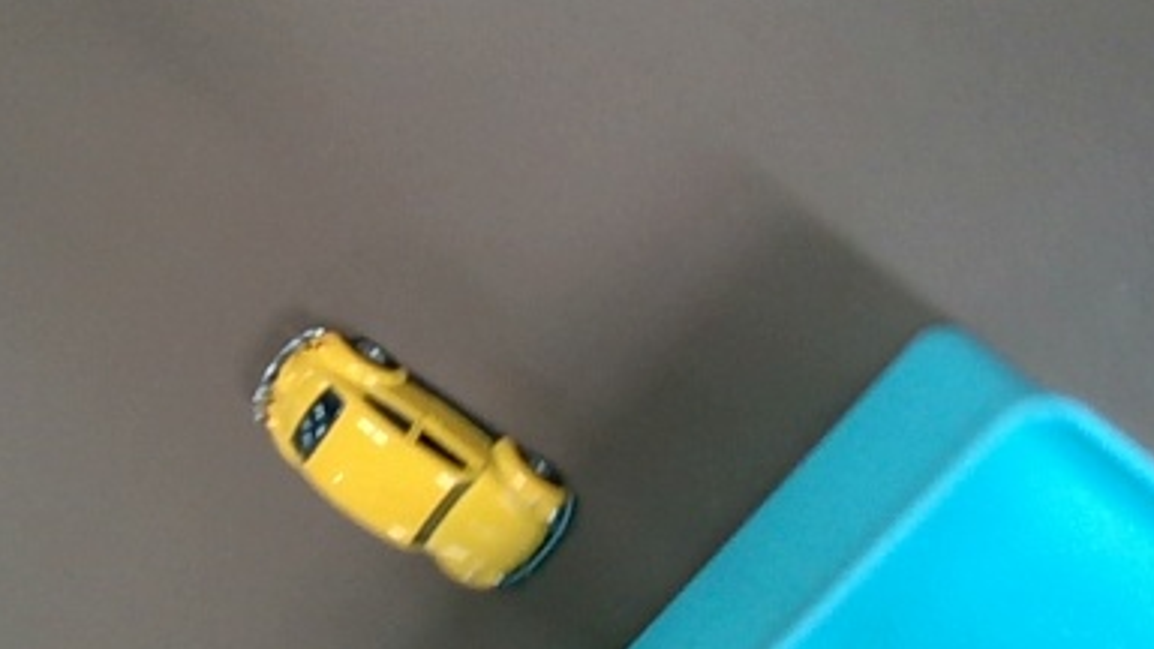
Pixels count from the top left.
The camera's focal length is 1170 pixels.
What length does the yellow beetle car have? ~11.6 cm
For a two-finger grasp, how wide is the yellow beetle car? ~5.0 cm
